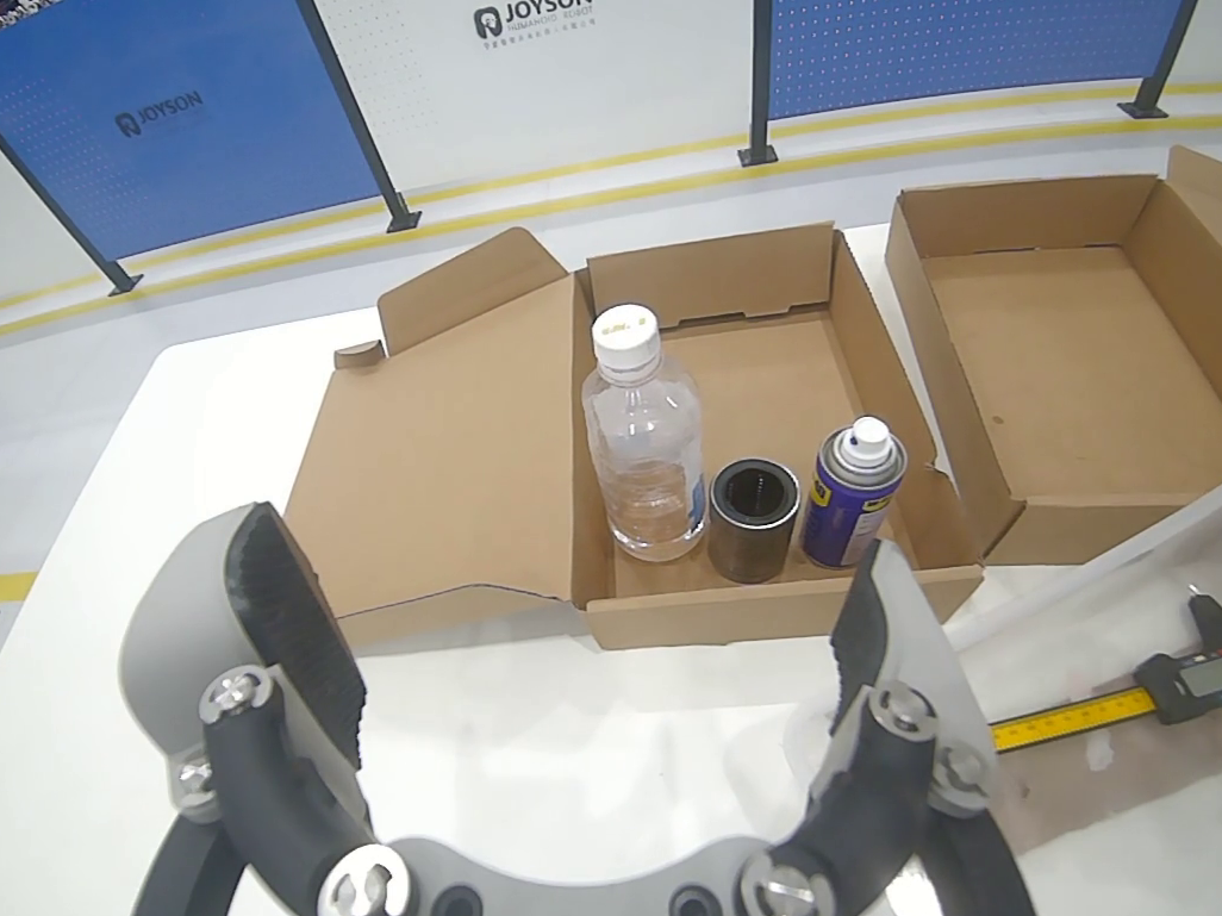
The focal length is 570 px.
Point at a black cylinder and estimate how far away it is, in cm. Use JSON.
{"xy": [756, 499], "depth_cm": 33.5}
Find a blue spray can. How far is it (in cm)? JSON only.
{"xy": [856, 494], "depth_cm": 29.5}
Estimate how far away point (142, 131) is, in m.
2.137
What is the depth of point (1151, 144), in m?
1.805
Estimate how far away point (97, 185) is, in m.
2.320
